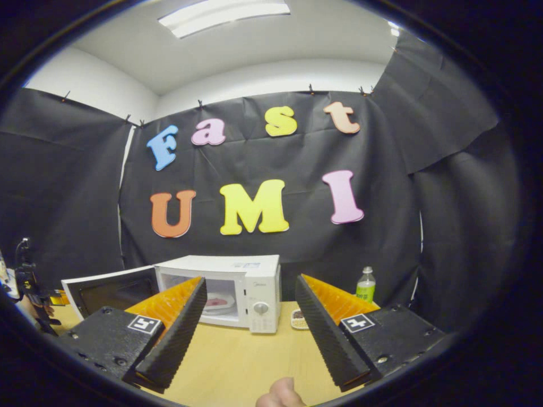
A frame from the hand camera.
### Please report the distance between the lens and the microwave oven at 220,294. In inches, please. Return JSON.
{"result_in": 21.5}

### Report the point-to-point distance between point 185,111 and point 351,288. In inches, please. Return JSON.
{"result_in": 62.6}

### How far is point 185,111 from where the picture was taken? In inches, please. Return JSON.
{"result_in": 40.0}

